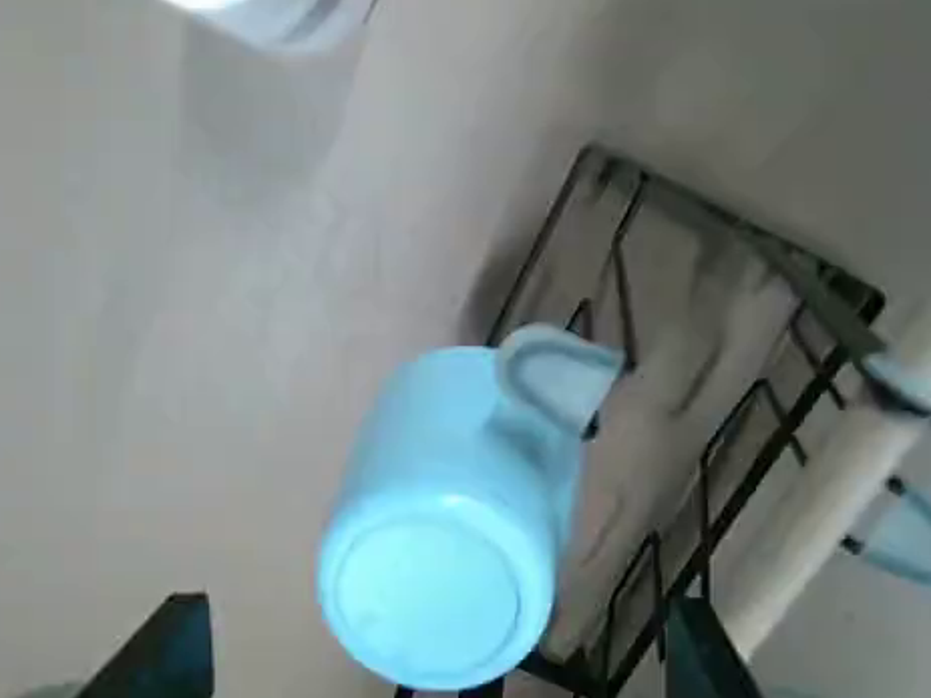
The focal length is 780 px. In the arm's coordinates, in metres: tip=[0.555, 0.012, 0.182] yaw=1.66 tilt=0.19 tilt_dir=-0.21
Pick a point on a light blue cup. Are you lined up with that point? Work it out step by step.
Light blue cup: pixel (445, 542)
Going straight down, the gripper lands at: (456, 553)
Error right in the picture: about -0.003 m
Error up in the picture: about 0.002 m
Picture right, in the arm's axes = (cos(yaw), sin(yaw)) = (cos(1.66), sin(1.66)) = (-0.089, 0.996)
Picture up, in the arm's axes = (-sin(yaw), cos(yaw)) = (-0.996, -0.089)
Move = error right * picture right + error up * picture up = -0.003 * (-0.089, 0.996) + 0.002 * (-0.996, -0.089) = (-0.002, -0.003) m
Goal = tip + move = (0.555, 0.012) + (-0.002, -0.003) = (0.553, 0.009) m
Distance to move = sqrt((-0.002)^2 + (-0.003)^2) = 0.004 m
Lined up (within 0.02 m)? 0.004 < 0.02, so yes
